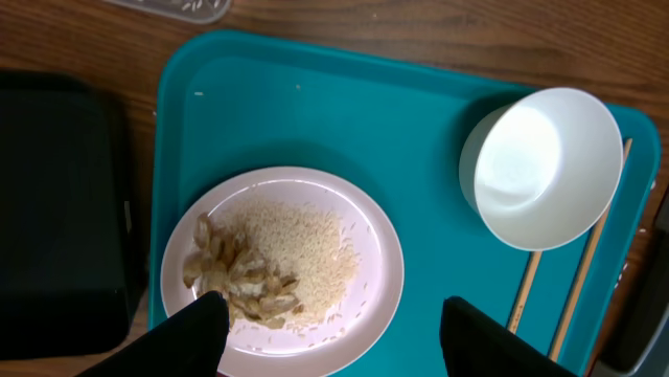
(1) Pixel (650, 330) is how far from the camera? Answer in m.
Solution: 0.324 m from the camera.
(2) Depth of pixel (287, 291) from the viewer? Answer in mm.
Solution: The depth is 255 mm.
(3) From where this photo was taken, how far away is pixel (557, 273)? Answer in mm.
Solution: Close to 322 mm.
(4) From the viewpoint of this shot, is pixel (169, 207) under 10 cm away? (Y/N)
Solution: N
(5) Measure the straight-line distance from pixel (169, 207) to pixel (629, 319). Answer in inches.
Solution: Looks like 17.9 in.
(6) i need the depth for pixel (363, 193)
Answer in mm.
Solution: 254 mm.
